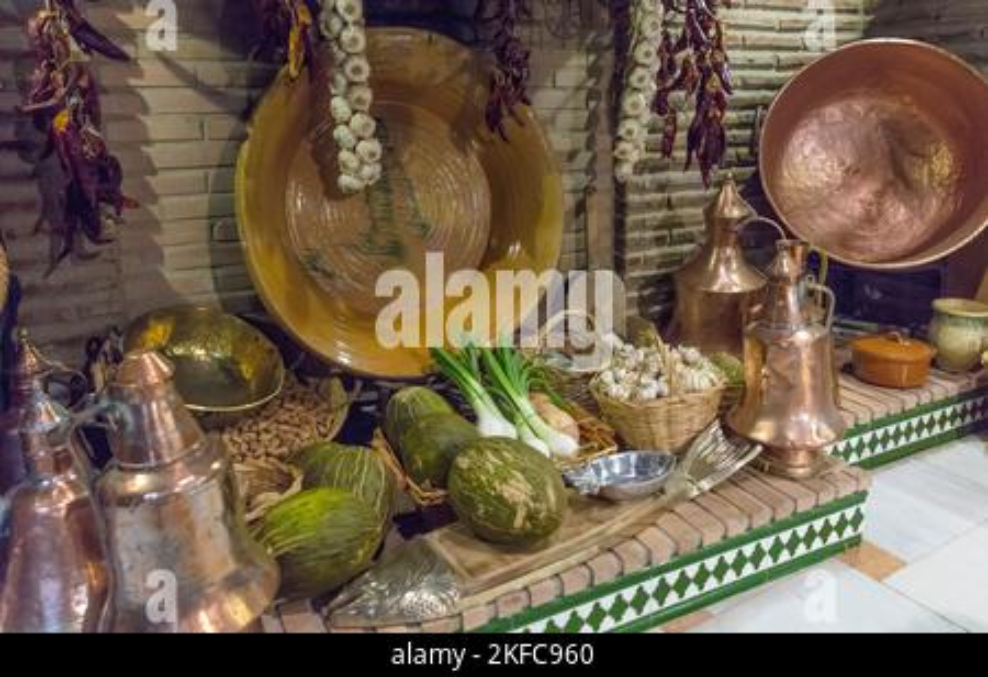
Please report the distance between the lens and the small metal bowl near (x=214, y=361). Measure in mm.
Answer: 1761 mm
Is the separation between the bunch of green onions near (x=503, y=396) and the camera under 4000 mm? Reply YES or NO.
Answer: YES
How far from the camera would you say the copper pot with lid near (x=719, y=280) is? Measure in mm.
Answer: 2186 mm
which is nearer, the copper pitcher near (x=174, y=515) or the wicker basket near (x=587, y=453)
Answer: the copper pitcher
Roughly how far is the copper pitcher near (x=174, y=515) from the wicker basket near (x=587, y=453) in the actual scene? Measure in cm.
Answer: 78.6 cm
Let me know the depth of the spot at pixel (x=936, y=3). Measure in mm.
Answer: 2521 mm
